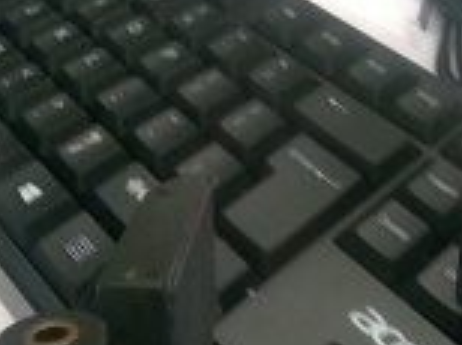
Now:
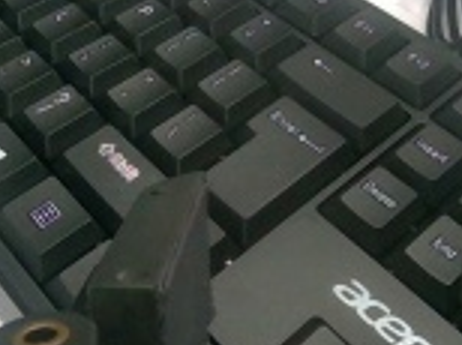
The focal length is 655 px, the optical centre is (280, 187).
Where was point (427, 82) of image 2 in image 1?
[436, 119]
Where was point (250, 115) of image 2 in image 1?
[269, 152]
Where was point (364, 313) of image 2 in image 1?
[380, 340]
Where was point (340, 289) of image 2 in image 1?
[356, 316]
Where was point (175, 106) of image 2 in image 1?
[198, 144]
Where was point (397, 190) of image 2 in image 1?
[409, 222]
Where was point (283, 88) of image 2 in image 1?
[300, 126]
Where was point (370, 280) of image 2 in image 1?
[384, 308]
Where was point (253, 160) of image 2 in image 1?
[272, 195]
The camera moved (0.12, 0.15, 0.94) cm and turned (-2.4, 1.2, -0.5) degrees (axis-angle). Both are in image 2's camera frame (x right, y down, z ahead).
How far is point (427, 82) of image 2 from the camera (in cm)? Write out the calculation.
Match in image 1: (436, 119)
Lens distortion: small
Corrected for the turn = (436, 119) rotated by (2.4, -1.2, 0.5) degrees = (423, 93)
Disparity in y = 93 − 82 = 11 px
Pixels from centre = 93 − 187 = -94 px
Depth = (focal length × move down − pixels from centre × move ahead) / disparity = (655 × 0.15 − (-94) × 0.94) / 11 = (98.25 − (-88.36)) / 11 = 186.61 / 11 = 17.0 cm
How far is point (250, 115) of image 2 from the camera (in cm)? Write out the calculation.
Match in image 1: (269, 152)
Lens distortion: small
Corrected for the turn = (269, 152) rotated by (2.4, -1.2, 0.5) degrees = (256, 124)
Disparity in y = 124 − 115 = 9 px, too small to triangulate
Depth ≈ 16.7 cm
